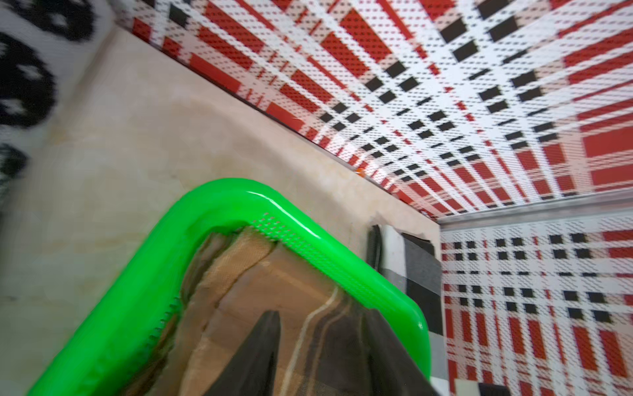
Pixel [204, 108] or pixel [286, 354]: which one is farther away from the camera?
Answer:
Pixel [204, 108].
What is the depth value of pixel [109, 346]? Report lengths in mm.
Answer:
138 millimetres.
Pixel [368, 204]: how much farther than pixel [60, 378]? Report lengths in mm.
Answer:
346 millimetres.
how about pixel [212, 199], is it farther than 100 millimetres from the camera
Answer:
Yes.
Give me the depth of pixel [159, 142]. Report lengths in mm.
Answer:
246 millimetres.
